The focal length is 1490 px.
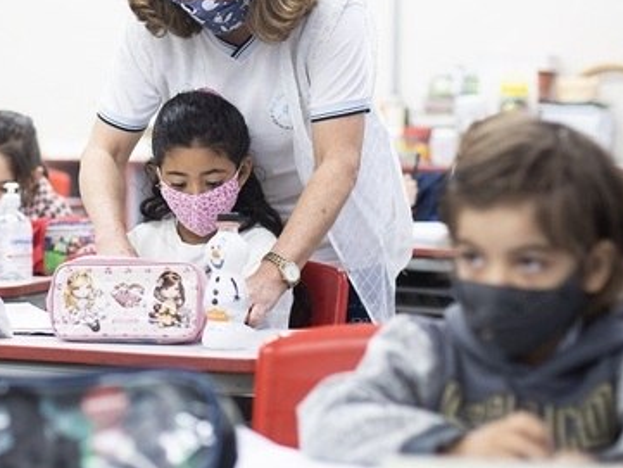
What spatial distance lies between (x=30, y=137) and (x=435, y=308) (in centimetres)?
138

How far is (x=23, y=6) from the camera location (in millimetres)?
7576

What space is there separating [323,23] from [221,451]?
153cm

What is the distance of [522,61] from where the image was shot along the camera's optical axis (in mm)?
6897

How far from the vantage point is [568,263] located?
57.9 inches

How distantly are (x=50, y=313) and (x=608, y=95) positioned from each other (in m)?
4.86

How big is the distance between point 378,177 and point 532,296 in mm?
1438

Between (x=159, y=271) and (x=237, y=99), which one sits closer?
(x=159, y=271)

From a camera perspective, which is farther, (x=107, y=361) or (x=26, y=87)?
(x=26, y=87)

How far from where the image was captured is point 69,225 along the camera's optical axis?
11.8 ft

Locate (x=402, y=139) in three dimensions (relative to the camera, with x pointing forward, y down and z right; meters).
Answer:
(6.76, -0.43, 0.41)

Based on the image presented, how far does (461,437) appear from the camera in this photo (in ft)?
4.54

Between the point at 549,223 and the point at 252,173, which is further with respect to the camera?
the point at 252,173

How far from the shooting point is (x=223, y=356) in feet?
7.30

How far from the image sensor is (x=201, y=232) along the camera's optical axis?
2.85 meters

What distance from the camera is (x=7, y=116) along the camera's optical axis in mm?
4029

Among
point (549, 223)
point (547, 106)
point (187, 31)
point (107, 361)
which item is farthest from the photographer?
point (547, 106)

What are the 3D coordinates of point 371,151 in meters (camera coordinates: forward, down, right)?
(2.85, -0.16, 0.11)

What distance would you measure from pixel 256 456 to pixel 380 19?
567cm

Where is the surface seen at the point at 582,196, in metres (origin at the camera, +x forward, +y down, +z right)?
(1.47, -0.04, 0.26)

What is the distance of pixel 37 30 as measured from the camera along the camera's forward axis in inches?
298

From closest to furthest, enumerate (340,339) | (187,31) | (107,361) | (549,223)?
1. (549,223)
2. (340,339)
3. (107,361)
4. (187,31)

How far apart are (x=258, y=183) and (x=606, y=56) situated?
4.28 metres
